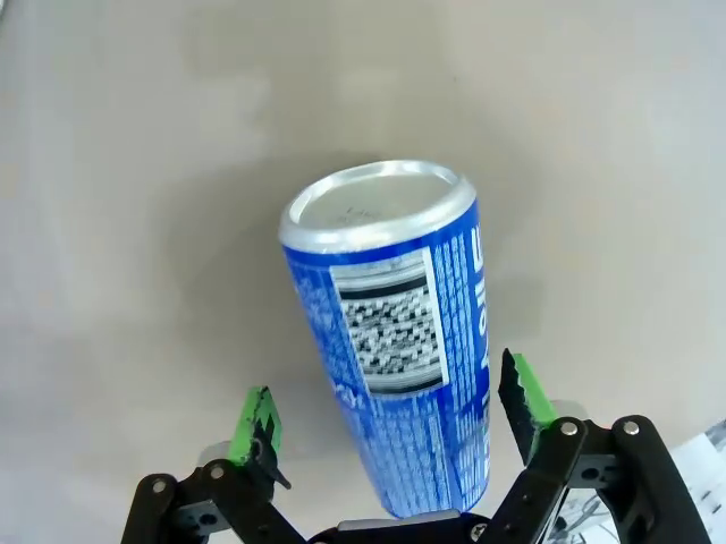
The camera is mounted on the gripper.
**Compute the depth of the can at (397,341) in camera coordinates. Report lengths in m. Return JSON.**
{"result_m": 0.103}

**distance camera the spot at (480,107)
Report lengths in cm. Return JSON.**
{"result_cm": 12.5}

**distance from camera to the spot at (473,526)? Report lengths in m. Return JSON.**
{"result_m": 0.073}

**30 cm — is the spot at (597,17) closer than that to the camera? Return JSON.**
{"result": true}

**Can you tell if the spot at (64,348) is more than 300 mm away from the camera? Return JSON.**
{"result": false}

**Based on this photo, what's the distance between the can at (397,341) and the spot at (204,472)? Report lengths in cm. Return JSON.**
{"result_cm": 6.1}

